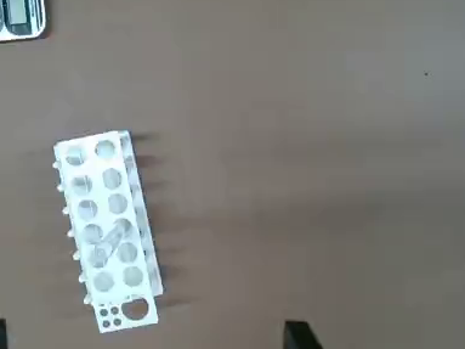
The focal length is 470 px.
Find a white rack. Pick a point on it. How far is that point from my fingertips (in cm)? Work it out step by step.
Where the fingertips would meet: at (148, 327), depth: about 15.6 cm
White rack: at (107, 231), depth: about 53.0 cm
Ahead = object depth - fingertip depth = 53.0 - 15.6 = 37.4 cm
Right of the fingertips: about -6.6 cm
Down from the fingertips: about 1.3 cm
Straight-line distance = sqrt(ahead^2 + right^2 + down^2) = sqrt(37.4^2 + (-6.6)^2 + 1.3^2) = 38.0 cm
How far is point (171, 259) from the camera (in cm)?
62.4
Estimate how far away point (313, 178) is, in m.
0.606
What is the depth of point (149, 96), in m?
0.602
